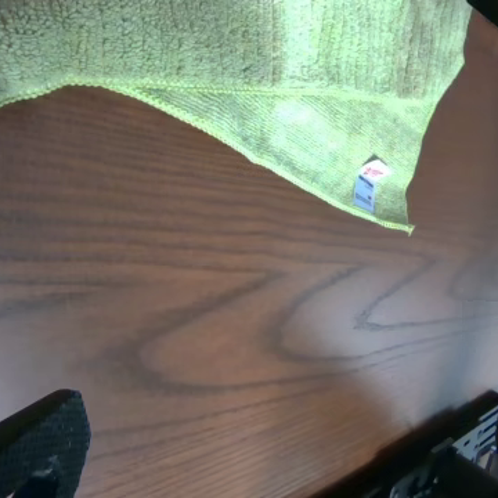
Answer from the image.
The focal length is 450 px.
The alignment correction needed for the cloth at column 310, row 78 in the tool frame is 1.4 cm right and 4.9 cm up.
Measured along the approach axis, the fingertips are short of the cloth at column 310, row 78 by 19.1 cm.
